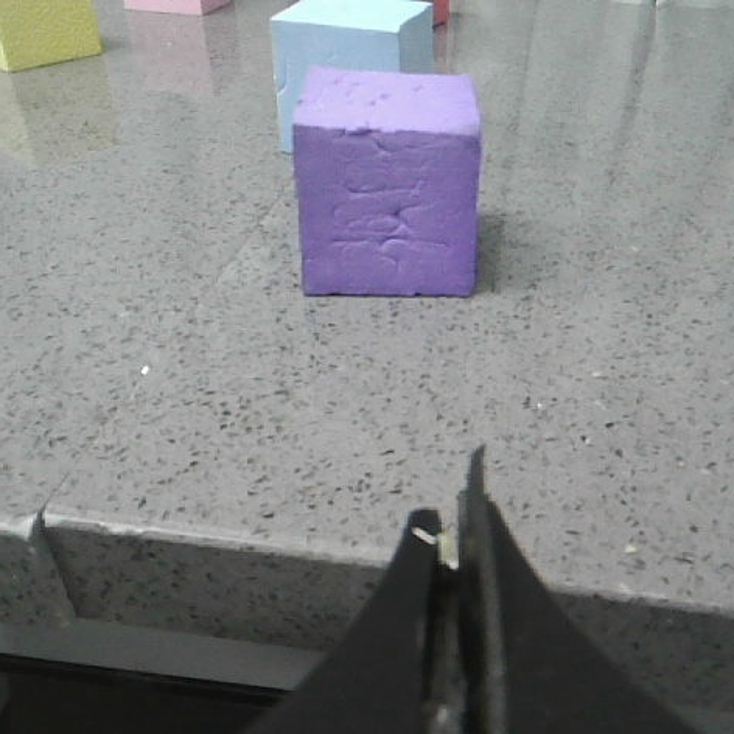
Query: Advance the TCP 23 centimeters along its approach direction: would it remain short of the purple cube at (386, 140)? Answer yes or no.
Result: No
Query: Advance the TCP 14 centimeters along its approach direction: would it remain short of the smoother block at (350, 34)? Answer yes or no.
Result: Yes
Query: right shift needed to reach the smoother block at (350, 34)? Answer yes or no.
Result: No
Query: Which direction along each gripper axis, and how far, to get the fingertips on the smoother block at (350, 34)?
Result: 4.4 centimeters left, 8.4 centimeters up, 25.9 centimeters forward
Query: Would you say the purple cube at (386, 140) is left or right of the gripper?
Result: Left
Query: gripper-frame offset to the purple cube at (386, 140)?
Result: 2.1 centimeters left, 5.0 centimeters up, 14.4 centimeters forward
